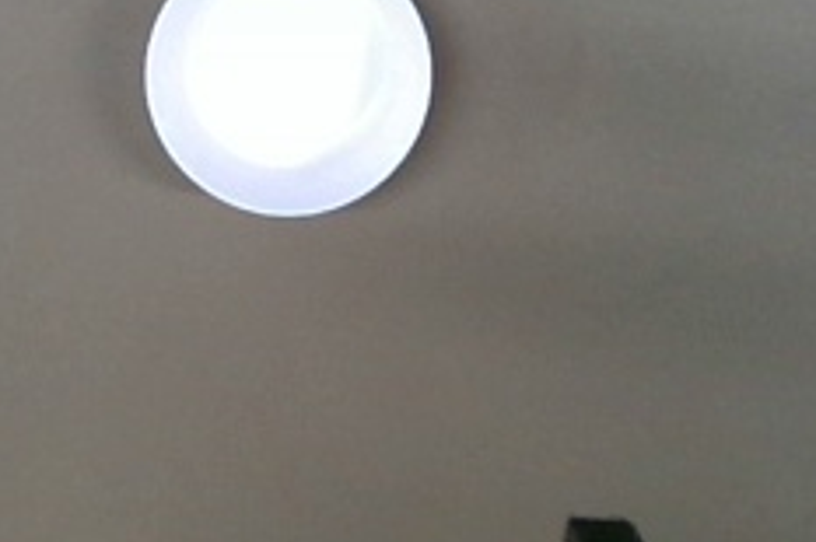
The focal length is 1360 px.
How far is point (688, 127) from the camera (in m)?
0.611
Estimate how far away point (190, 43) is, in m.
0.608
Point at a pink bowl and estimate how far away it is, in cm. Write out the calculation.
Pixel: (292, 75)
Edge pixels: (145, 76), (432, 76)
Size in the image = 432 − 145 = 287 px
Actual size ≈ 12.7 cm
Distance = focal length × actual size / size in the image = 1360 × 12.7 / 287 = 60.2 cm
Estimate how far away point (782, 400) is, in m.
0.628
